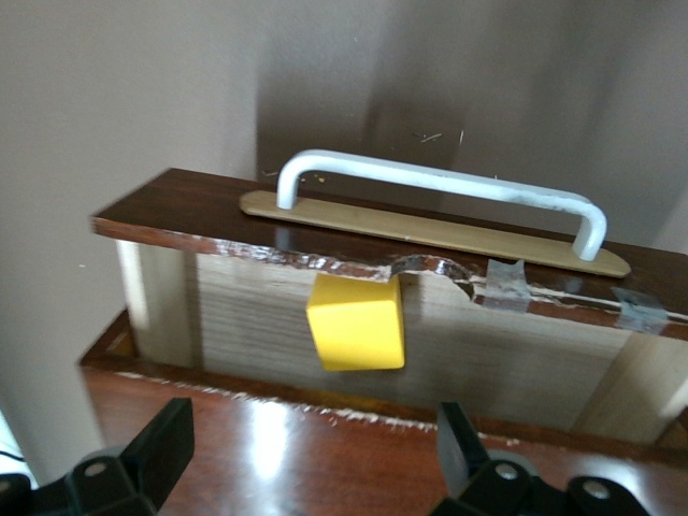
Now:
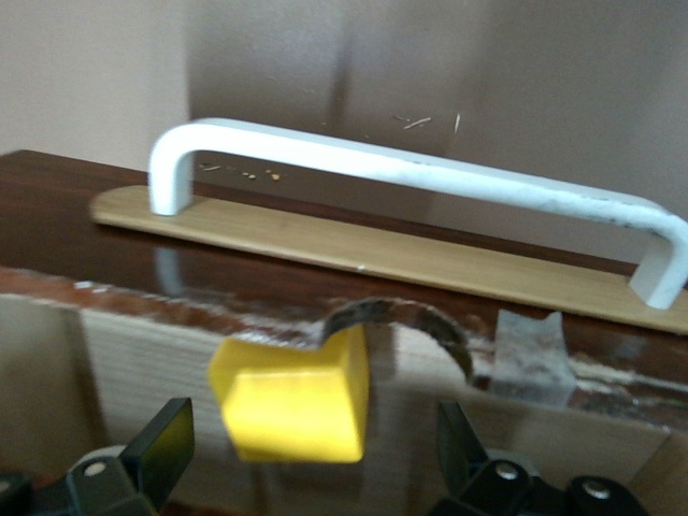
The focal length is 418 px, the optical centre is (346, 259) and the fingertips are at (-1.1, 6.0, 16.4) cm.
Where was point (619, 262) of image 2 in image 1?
[566, 235]
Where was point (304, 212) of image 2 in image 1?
[366, 206]
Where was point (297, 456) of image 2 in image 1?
[360, 365]
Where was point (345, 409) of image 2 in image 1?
[395, 329]
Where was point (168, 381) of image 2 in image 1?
[255, 330]
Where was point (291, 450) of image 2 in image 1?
[357, 360]
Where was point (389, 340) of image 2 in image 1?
[418, 294]
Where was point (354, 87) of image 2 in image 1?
[383, 113]
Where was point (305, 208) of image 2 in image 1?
[365, 203]
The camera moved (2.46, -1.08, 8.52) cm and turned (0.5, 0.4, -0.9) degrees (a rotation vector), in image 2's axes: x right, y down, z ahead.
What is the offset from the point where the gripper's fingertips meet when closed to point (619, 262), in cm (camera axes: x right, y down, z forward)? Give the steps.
Match in image 1: (566, 235)
Lens distortion: small
Without the rotation = (566, 235) rotated by (-0.5, -0.4, 0.9) degrees = (563, 242)
Disparity in x = 563 - 619 = -56 px
Pixels from centre = 563 - 346 = 217 px
Depth = (focal length × move right - pixels from centre × move ahead) / disparity = (418 × 2.46 - 217 × 8.52) / (-56) = (1028.28 - 1848.84) / (-56) = -820.56 / (-56) = 14.7 cm
Right of the camera ≈ 9.8 cm
Down from the camera ≈ 0.1 cm
Offset = (right, down, depth) - fingertips = (9.8, 0.1, 14.7) - (-1.1, 6.0, 16.4) = (10.9, -5.9, -1.7) cm
Would closing now pinch that exact spot? no
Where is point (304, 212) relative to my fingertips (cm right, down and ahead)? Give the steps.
Match in image 1: (366, 206)
Lens distortion: small
Without the rotation = (366, 206) rotated by (-0.5, -0.4, 0.9) degrees = (364, 210)
Disparity in x = 364 - 304 = 60 px
Pixels from centre = 364 - 346 = 18 px
Depth = (focal length × move right - pixels from centre × move ahead) / disparity = (418 × 2.46 - 18 × 8.52) / 60 = (1028.28 - 153.36) / 60 = 874.92 / 60 = 14.6 cm
Right of the camera = (x - centre x) × depth / focal length = (304 - 346) × 14.6 / 418 = -1.5 cm
Down from the camera = (y - centre y) × depth / focal length = (212 - 259) × 14.6 / 418 = -1.6 cm
Offset = (right, down, depth) - fingertips = (-1.5, -1.6, 14.6) - (-1.1, 6.0, 16.4) = (-0.4, -7.6, -1.8) cm
Would closing now pinch that exact spot? no
